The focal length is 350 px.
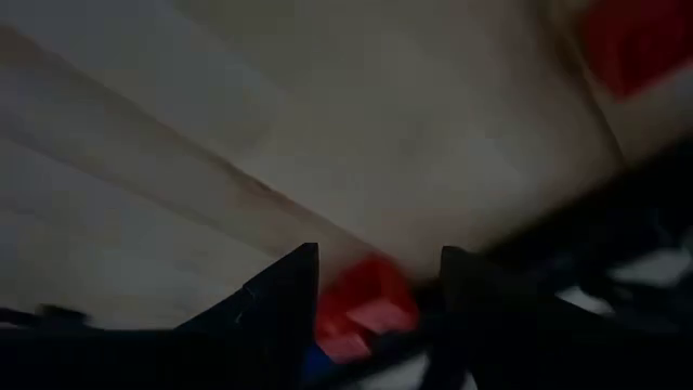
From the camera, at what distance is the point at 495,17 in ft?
0.415

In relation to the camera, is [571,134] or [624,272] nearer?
[571,134]

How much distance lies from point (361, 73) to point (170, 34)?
69mm

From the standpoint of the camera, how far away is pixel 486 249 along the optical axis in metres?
0.233

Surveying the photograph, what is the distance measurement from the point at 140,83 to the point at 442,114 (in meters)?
0.122

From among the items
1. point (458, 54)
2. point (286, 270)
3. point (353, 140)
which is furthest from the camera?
point (353, 140)

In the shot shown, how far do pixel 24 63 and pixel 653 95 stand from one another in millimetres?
254

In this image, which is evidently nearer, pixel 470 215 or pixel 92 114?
pixel 92 114

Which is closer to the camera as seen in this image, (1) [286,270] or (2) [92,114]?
(1) [286,270]

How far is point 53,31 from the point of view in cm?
11.6

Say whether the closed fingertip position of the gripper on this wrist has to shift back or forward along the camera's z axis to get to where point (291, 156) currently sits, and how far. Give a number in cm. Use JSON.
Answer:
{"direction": "forward", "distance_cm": 5.3}

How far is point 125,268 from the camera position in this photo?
0.210 metres

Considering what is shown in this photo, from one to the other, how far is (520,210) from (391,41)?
131 mm

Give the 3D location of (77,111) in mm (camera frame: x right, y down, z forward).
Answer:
(-107, -34, 137)

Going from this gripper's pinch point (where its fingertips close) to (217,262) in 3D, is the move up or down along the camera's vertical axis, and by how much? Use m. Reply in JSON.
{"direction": "down", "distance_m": 0.022}

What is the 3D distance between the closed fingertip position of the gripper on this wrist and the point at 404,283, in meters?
0.138

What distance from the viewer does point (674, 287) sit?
0.212 meters

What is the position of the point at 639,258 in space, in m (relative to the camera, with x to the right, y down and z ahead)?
(0.177, 0.037, 0.213)

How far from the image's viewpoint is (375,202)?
18.9 centimetres

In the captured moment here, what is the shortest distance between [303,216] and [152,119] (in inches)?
3.37

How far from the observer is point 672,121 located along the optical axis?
6.66 inches

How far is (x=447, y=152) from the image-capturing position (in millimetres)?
170

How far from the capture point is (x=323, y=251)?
8.53 inches

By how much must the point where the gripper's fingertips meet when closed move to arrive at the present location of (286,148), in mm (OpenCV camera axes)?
(-39, -40, 50)

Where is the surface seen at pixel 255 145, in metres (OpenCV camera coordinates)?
(-0.042, -0.023, 0.156)

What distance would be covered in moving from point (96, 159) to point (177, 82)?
57mm

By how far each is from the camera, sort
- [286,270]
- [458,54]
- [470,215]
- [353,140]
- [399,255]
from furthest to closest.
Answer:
[399,255] > [470,215] > [353,140] > [458,54] > [286,270]
